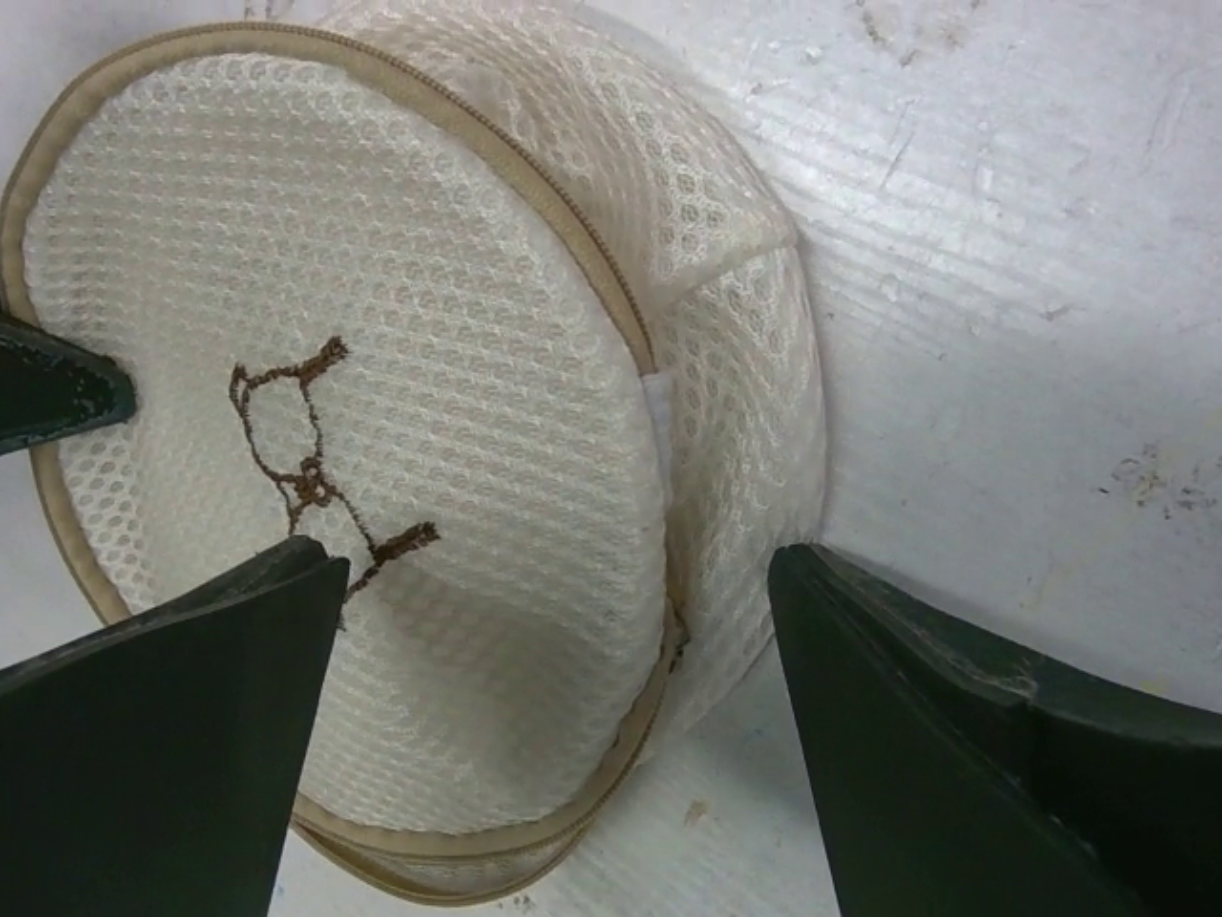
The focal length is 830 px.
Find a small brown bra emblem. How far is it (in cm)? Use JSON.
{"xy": [308, 488], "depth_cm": 16.8}
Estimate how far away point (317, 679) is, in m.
0.140
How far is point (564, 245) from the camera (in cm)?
13.4
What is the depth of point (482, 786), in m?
0.168
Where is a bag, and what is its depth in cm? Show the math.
Position in the image: (409, 237)
Opposite edges: (119, 54), (715, 702)
Size in the image = sqrt((715 - 119)^2 + (702 - 54)^2) = 880 px
Actual size: about 15.9 cm
Distance = focal length * actual size / size in the image = 830 * 15.9 / 880 = 15.0 cm
